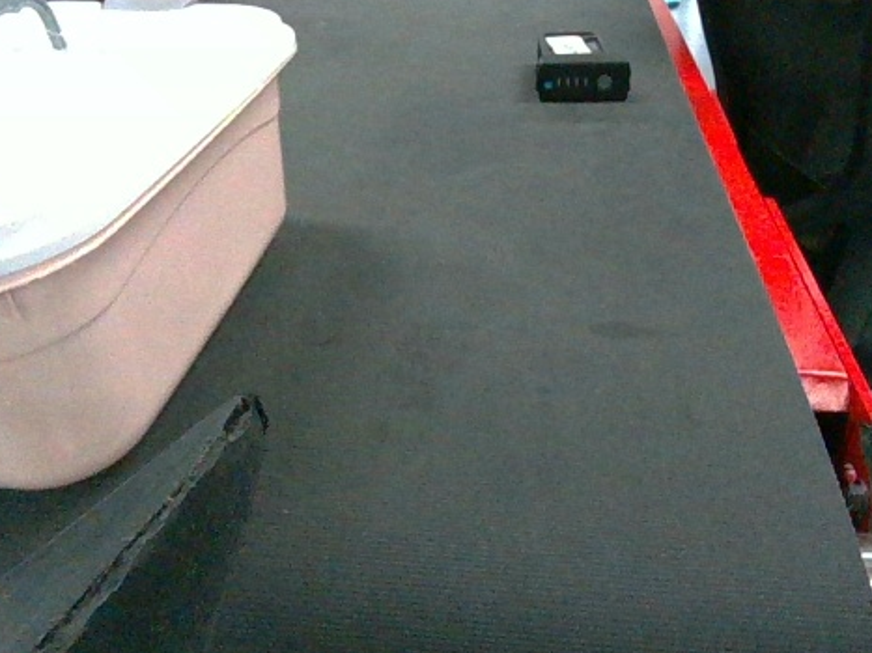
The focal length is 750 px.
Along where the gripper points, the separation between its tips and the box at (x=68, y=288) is 17 cm.
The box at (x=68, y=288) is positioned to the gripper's left.
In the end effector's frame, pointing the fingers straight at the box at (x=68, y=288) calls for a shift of 18 cm to the left and 9 cm down.
